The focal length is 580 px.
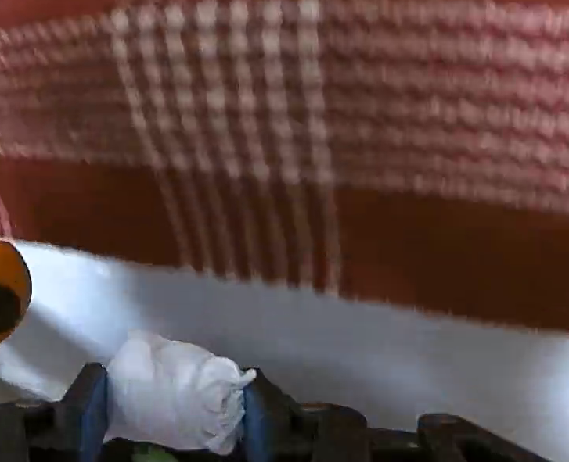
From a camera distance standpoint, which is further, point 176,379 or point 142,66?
point 142,66

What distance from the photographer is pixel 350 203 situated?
0.771ft

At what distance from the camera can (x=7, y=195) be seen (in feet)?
1.036

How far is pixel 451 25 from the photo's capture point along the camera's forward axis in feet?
0.568

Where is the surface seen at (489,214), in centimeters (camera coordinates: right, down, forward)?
(7.8, -0.6, 21.2)

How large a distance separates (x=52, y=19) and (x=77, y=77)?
3.1cm

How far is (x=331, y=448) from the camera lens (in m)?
0.083

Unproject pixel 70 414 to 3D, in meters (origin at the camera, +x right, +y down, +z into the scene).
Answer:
(-0.036, 0.032, 0.091)

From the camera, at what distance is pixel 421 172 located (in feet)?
0.692

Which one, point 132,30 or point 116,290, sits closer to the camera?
point 132,30

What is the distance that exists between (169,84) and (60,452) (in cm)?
16.9

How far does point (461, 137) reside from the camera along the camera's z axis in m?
0.195

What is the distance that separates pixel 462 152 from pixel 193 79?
0.104 metres

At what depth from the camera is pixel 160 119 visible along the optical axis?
236 millimetres

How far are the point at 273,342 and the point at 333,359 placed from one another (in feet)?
0.159

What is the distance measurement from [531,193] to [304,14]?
102 millimetres

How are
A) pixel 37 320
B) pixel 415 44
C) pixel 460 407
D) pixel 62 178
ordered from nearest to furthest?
pixel 415 44 < pixel 62 178 < pixel 460 407 < pixel 37 320

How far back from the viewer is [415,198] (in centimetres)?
22.0

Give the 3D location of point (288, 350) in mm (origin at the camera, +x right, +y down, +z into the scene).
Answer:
(4, 91, 442)

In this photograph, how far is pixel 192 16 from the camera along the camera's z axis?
0.204 meters

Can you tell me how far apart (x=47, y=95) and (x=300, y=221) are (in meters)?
0.129

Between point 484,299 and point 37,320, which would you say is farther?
point 37,320

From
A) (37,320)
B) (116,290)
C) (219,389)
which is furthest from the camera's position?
(37,320)
